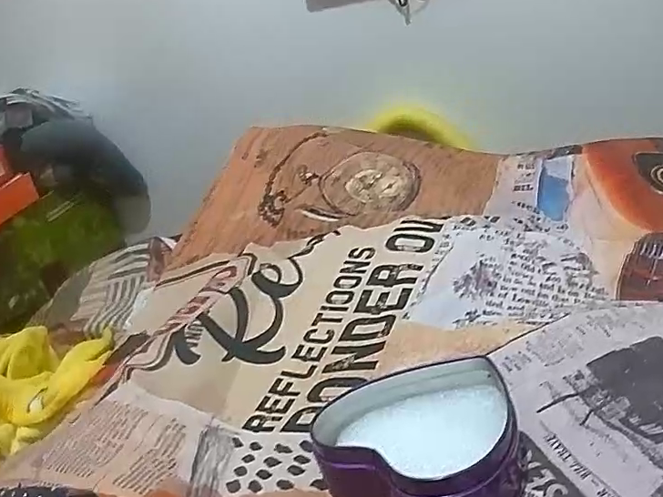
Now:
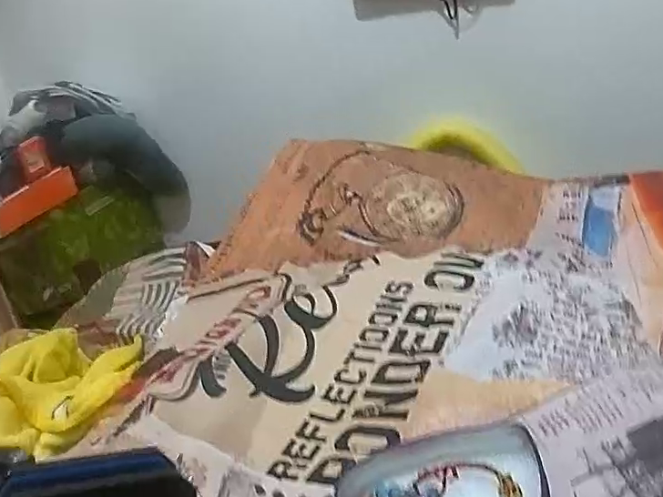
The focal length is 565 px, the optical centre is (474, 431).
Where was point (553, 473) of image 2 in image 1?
[519, 404]
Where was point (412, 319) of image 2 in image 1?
[375, 279]
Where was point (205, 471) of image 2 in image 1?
[183, 429]
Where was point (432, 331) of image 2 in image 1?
[395, 289]
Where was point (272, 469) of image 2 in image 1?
[248, 423]
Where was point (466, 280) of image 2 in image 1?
[426, 242]
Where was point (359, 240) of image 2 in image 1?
[320, 217]
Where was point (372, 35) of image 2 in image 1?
[324, 25]
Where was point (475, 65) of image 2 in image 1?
[427, 49]
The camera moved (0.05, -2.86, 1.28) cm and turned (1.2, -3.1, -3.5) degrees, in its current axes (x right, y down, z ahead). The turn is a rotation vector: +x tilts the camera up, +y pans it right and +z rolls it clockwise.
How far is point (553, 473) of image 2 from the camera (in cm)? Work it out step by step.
Same point in image 1: (519, 404)
Lens distortion: small
With the camera's turn undone = (519, 404) rotated by (-1.2, 3.1, 3.5) degrees = (551, 419)
Shift in y = 419 - 473 = -54 px
Pixels from centre = 419 - 431 = -12 px
Depth = (focal length * move down - pixels from centre * move ahead) / shift = (565 * (-2.86) - (-12) * 1.28) / (-54) = (-1615.9 - (-15.36)) / (-54) = -1600.54 / (-54) = 29.6 cm
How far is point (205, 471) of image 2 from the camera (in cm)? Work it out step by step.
Same point in image 1: (183, 429)
Lens distortion: too large to triangulate
Estimated depth ≈ 30.3 cm
